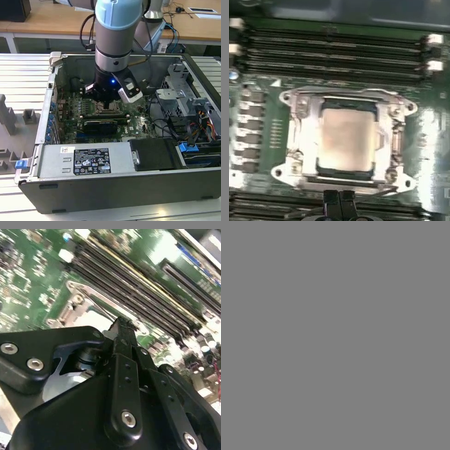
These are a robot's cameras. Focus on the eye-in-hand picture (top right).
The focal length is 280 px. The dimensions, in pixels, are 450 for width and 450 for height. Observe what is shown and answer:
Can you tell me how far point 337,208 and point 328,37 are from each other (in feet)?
0.422

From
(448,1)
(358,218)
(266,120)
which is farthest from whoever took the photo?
(266,120)

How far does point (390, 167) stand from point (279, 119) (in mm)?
87

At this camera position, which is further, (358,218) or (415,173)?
(415,173)

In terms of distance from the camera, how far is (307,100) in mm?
207

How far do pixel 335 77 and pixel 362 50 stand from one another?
30mm

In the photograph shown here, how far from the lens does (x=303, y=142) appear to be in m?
0.203

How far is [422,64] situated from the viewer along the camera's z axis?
0.707ft

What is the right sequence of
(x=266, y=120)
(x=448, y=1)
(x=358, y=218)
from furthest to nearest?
(x=266, y=120) → (x=448, y=1) → (x=358, y=218)

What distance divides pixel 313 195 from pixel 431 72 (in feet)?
0.400

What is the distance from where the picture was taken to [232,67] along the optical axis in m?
0.197

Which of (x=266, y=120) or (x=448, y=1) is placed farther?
(x=266, y=120)

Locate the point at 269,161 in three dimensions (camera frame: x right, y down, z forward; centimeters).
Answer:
(-5.1, 3.7, 20.5)

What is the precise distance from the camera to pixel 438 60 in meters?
0.206

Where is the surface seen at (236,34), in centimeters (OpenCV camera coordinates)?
(-7.4, -5.5, 19.5)

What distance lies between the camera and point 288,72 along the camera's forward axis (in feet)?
0.693

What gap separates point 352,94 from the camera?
213mm

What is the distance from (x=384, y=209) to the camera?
8.06 inches

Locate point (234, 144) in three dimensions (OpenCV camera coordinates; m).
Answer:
(-0.077, 0.025, 0.204)

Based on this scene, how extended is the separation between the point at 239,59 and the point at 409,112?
0.132 metres

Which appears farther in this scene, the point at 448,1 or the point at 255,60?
the point at 255,60

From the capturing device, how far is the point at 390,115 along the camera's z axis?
0.210m

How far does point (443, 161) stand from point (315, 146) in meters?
0.096
